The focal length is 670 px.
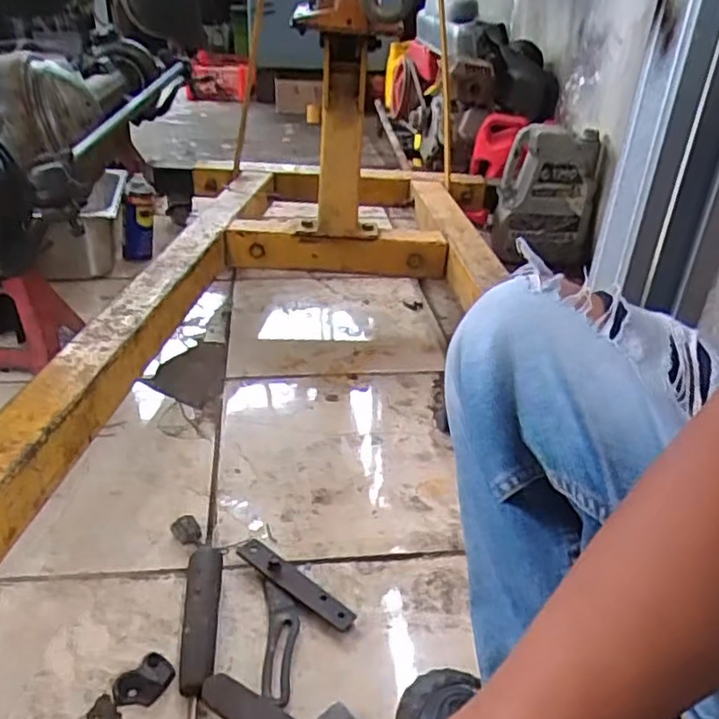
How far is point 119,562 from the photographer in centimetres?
76.3

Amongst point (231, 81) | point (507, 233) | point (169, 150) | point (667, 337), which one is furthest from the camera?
point (231, 81)

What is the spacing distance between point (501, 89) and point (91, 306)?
1082 millimetres

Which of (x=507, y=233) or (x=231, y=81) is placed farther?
(x=231, y=81)

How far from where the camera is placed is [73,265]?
1306 mm

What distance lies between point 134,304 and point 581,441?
70.7cm

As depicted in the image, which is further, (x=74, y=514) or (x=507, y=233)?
(x=507, y=233)

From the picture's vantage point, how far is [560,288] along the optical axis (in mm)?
441

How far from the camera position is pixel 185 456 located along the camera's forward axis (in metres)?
0.939

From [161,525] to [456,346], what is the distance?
50.6 cm

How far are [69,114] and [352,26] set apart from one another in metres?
0.468

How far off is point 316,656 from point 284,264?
2.446ft

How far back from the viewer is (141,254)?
1.452 m

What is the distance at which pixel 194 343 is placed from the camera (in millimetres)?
1211

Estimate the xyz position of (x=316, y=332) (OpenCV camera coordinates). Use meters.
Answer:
(-0.087, -0.055, 1.369)

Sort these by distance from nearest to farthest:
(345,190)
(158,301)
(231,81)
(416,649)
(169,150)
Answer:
(416,649), (158,301), (345,190), (169,150), (231,81)

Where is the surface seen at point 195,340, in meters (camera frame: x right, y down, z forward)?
(-0.296, -0.034, 1.216)

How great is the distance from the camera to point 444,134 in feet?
5.472

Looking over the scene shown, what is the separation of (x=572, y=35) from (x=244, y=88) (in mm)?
1388

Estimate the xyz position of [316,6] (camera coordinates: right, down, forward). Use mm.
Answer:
(-57, -473, 900)

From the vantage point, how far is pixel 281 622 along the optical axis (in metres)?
0.706

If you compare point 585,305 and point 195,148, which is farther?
point 195,148

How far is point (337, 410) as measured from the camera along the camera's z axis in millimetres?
1054
